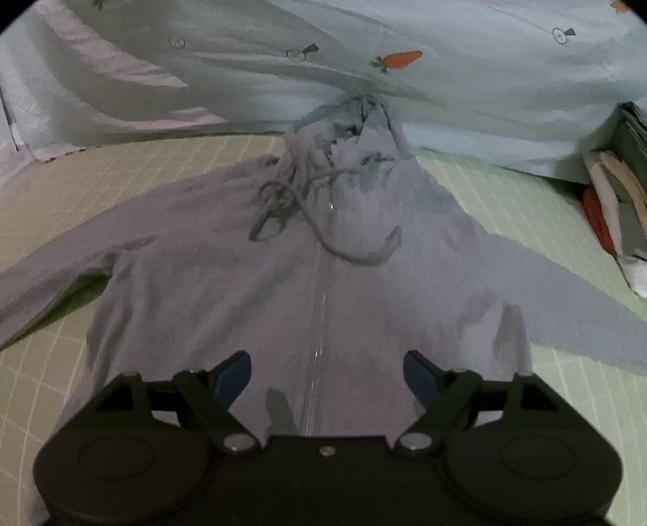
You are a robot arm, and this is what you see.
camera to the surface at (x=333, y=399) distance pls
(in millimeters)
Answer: 169 millimeters.
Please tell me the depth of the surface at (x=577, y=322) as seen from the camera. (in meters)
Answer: Estimated at 0.244 meters.
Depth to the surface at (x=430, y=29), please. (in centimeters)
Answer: I'd estimate 25.7 centimeters.
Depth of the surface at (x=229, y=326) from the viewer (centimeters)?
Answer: It's 19.3 centimeters away.
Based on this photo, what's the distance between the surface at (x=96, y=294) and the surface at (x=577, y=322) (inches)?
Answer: The distance is about 18.7 inches.
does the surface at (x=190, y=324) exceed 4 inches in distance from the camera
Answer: yep
